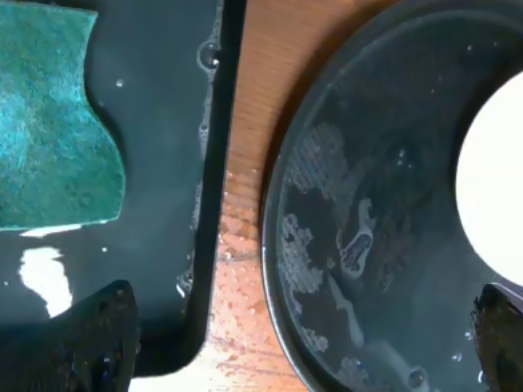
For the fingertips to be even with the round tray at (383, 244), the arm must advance 0.194 metres.
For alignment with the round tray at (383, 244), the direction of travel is right.
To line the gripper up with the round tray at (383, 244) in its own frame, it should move 0.059 metres to the right and 0.135 metres down.
